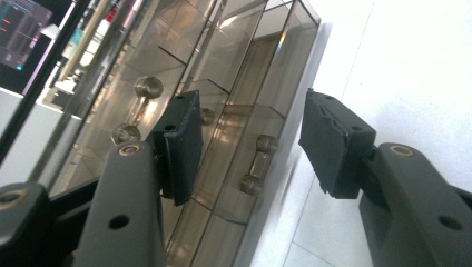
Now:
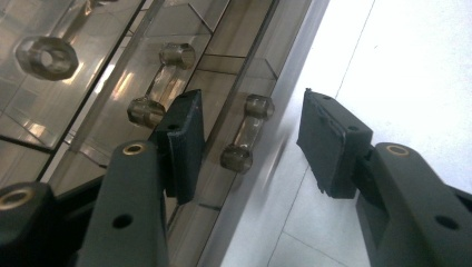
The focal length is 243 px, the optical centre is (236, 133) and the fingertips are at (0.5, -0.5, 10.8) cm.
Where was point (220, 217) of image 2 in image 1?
[248, 232]
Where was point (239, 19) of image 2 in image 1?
[255, 78]
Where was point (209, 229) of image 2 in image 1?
[238, 242]
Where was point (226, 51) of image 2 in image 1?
[242, 103]
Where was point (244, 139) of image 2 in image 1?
[255, 169]
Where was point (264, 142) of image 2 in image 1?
[277, 171]
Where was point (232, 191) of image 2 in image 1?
[255, 211]
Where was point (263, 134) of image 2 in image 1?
[277, 163]
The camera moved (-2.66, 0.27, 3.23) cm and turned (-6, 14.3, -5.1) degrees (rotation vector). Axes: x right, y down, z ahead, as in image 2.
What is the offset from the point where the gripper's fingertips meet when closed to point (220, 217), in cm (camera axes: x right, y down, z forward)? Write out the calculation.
Match in image 1: (248, 232)
Lens distortion: small
Without the rotation = (248, 232) rotated by (6, -14.3, 5.1) degrees = (180, 203)
Shift in x = 180 − 220 = -40 px
Pixels from centre = 180 − 236 = -56 px
Depth = (focal length × move right − pixels from centre × move ahead) / shift = (243 × (-2.66) − (-56) × 3.23) / (-40) = (-646.38 − (-180.88)) / (-40) = -465.5 / (-40) = 11.6 cm
Right of the camera = (x − centre x) × depth / focal length = (220 − 236) × 11.6 / 243 = -0.8 cm
Down from the camera = (y − centre y) × depth / focal length = (217 − 133) × 11.6 / 243 = 4.0 cm
Offset = (right, down, depth) − fingertips = (-0.8, 4.0, 11.6) − (0.5, -0.5, 10.8) = (-1.3, 4.5, 0.8) cm
Between the fingers? no
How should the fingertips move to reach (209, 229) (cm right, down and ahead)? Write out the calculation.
Match in image 1: (238, 242)
Lens distortion: small
Without the rotation = (238, 242) rotated by (6, -14.3, 5.1) degrees = (169, 213)
Shift in x = 169 − 209 = -40 px
Pixels from centre = 169 − 236 = -67 px
Depth = (focal length × move right − pixels from centre × move ahead) / shift = (243 × (-2.66) − (-67) × 3.23) / (-40) = (-646.38 − (-216.41)) / (-40) = -429.97 / (-40) = 10.7 cm
Right of the camera = (x − centre x) × depth / focal length = (209 − 236) × 10.7 / 243 = -1.2 cm
Down from the camera = (y − centre y) × depth / focal length = (229 − 133) × 10.7 / 243 = 4.2 cm
Offset = (right, down, depth) − fingertips = (-1.2, 4.2, 10.7) − (0.5, -0.5, 10.8) = (-1.7, 4.7, -0.1) cm
Between the fingers? no
